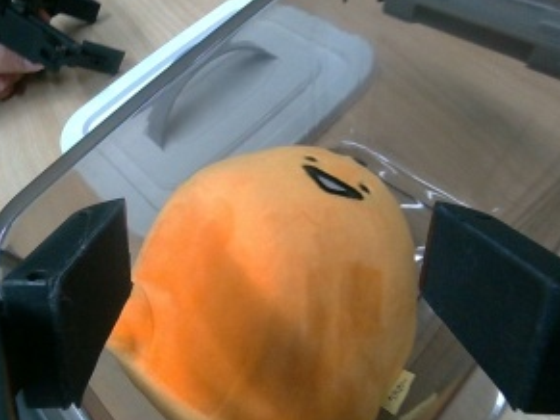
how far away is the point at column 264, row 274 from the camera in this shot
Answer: 14.2 cm
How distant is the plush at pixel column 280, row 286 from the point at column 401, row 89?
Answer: 24.4 cm
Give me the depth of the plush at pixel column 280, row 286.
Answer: 14.0 cm
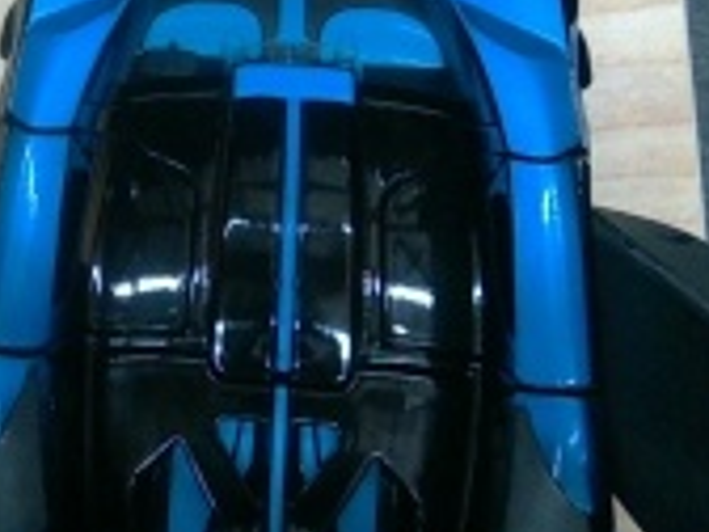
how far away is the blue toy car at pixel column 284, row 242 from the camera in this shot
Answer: 8.2 cm
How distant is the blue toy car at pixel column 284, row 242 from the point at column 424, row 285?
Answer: 1.3 cm
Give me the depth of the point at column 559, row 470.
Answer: 8.2 cm
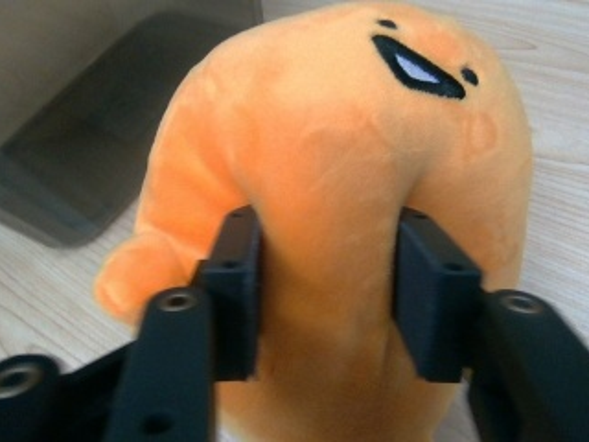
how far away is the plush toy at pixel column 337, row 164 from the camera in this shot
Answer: 8.7 cm
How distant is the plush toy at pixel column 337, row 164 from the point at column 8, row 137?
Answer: 14.3 cm
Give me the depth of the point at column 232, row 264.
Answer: 7.4 cm
